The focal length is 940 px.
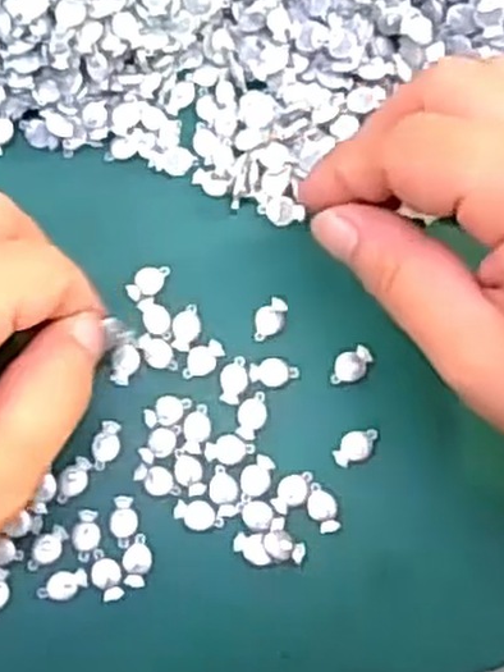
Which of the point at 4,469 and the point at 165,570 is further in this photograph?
the point at 165,570

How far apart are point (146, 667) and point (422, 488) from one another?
0.10m

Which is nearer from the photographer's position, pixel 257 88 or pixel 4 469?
pixel 4 469

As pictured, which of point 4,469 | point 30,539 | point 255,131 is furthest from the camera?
point 255,131

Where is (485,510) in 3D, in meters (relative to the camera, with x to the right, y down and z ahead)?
(0.067, 0.050, 0.287)

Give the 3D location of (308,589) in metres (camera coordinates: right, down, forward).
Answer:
(0.016, 0.072, 0.277)

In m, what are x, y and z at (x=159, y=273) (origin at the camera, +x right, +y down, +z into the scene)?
(-0.029, -0.019, 0.288)

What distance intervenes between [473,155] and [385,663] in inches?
5.85

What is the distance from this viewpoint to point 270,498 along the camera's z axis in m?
0.28

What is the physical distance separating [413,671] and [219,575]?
0.06 metres

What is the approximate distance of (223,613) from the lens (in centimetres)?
27.2

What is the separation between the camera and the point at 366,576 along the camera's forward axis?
280 millimetres

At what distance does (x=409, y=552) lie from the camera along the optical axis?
28.3 centimetres

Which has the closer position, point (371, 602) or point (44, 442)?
point (44, 442)

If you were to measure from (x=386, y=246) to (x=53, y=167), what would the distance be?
115 millimetres

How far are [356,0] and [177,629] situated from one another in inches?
7.71

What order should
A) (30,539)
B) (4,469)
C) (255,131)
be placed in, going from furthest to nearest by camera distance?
(255,131), (30,539), (4,469)

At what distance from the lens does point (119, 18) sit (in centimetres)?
28.0

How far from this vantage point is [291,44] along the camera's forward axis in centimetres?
29.6

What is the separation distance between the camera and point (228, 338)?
0.941ft

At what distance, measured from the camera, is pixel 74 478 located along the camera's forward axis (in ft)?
0.90

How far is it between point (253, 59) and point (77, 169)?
2.61 inches

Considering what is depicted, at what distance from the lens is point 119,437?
27.8 centimetres
